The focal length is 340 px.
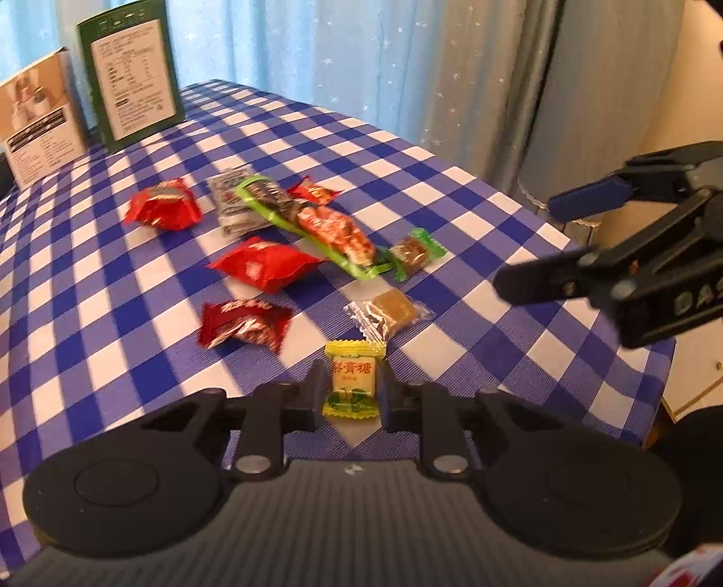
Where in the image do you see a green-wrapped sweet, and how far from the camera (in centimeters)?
(414,251), 21.8 centimeters

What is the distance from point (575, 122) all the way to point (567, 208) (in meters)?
0.96

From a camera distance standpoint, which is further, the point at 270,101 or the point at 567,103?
the point at 567,103

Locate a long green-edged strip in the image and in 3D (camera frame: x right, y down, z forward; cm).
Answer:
(316, 226), at (-2.2, -3.7, 20.7)

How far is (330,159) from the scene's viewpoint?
1.065 ft

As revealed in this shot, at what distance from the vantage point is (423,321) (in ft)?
0.65

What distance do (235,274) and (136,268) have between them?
0.09 meters

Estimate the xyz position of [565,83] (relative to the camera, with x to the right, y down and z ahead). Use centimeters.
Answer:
(65.7, -62.6, 74.8)

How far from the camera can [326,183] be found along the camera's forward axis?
29.4 centimetres

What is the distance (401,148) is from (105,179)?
1.143 feet

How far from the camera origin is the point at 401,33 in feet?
2.36

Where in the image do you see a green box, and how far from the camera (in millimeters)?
(131, 75), 305 millimeters

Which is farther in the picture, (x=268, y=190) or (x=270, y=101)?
(x=270, y=101)

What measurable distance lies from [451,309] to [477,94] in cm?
101.9

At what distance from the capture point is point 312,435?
0.15 meters

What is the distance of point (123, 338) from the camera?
17.9 centimetres

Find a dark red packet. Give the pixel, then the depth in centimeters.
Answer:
[244, 326], 17.4 centimeters

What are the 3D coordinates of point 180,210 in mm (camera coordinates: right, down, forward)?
(-136, -60, 237)

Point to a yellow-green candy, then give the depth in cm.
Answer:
(351, 382), 14.4 cm

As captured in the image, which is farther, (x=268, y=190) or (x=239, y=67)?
(x=239, y=67)

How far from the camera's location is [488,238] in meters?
0.25

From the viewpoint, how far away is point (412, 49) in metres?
0.78

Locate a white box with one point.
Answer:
[39, 122]
